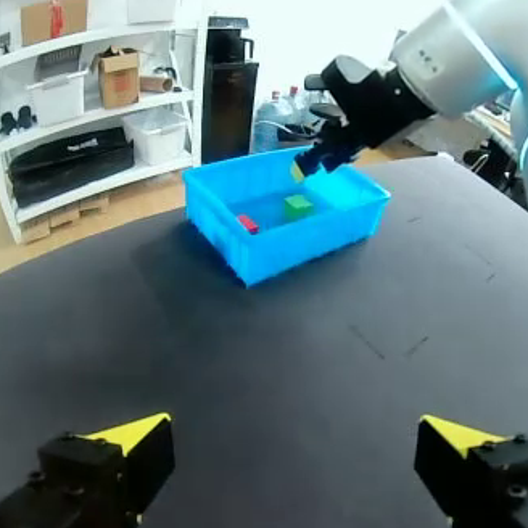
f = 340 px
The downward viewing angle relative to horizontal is 41 degrees.
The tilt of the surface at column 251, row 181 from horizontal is 85 degrees.
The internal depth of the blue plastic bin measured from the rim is 6.7 centimetres.
